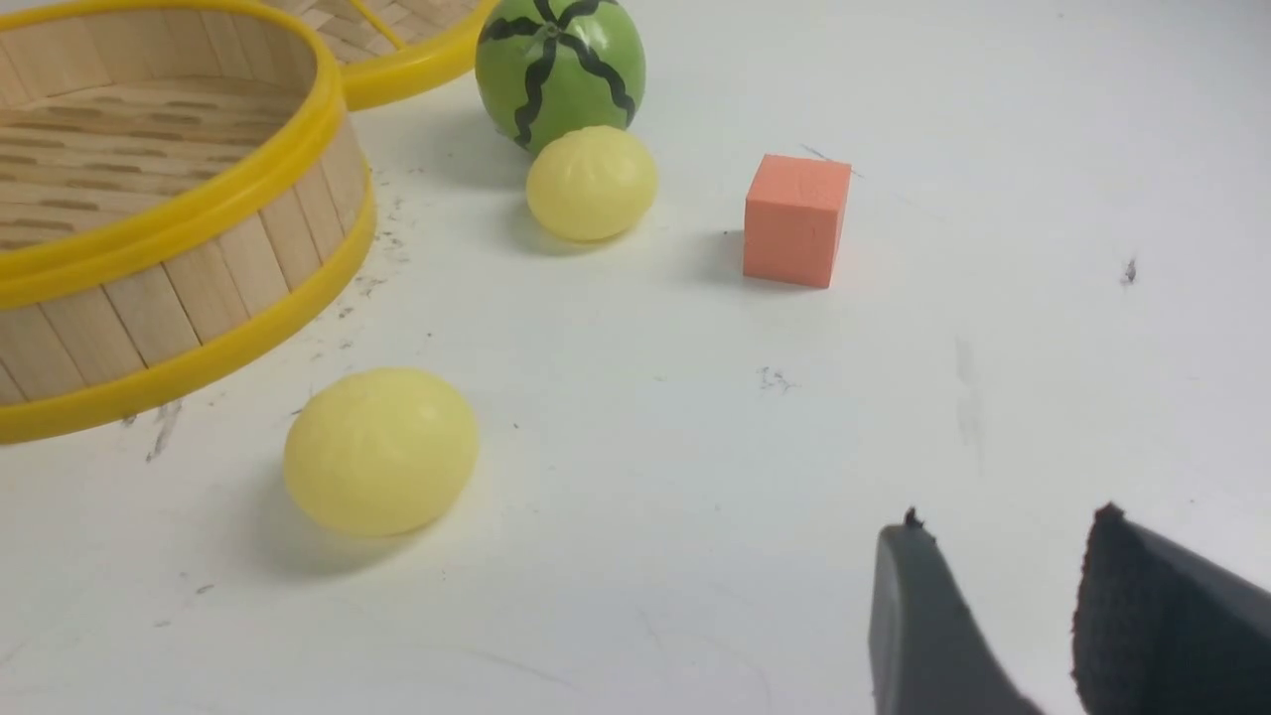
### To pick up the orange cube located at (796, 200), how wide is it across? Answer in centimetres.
3.5 centimetres

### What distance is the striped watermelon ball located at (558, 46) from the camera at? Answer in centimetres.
36.4 centimetres

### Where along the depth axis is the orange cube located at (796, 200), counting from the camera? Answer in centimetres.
32.3 centimetres

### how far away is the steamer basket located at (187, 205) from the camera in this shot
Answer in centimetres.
28.8 centimetres

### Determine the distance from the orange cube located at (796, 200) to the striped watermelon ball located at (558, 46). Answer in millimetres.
121 millimetres

